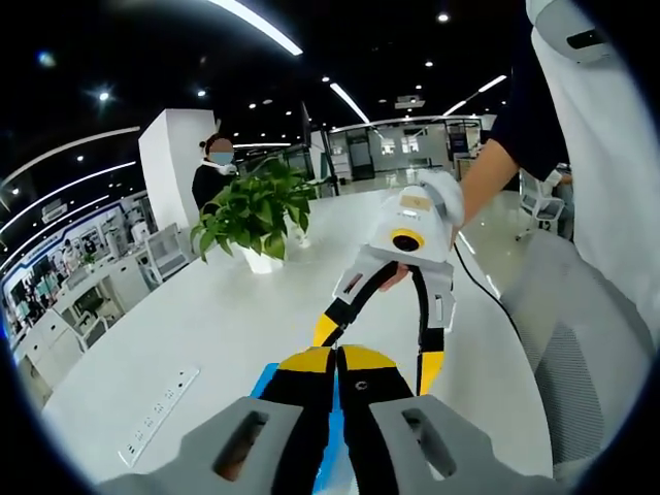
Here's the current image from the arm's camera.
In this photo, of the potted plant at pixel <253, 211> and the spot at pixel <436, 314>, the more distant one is the potted plant at pixel <253, 211>.
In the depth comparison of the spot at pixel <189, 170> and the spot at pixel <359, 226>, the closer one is the spot at pixel <359, 226>.
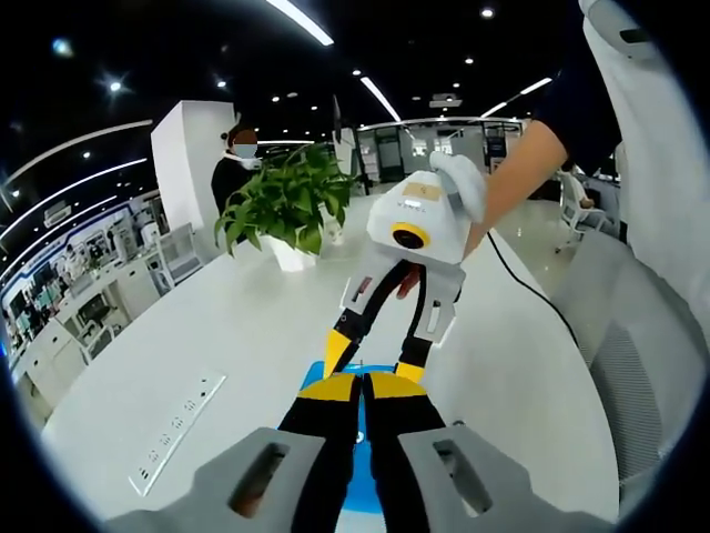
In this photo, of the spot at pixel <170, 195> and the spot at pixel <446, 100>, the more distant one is the spot at pixel <446, 100>.
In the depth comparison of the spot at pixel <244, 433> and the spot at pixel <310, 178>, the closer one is the spot at pixel <244, 433>.
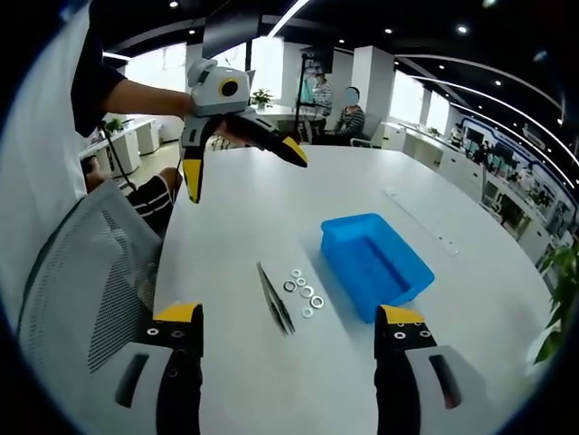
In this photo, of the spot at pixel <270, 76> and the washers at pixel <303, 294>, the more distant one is the spot at pixel <270, 76>.
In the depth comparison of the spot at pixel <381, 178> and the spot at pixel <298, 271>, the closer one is the spot at pixel <298, 271>.
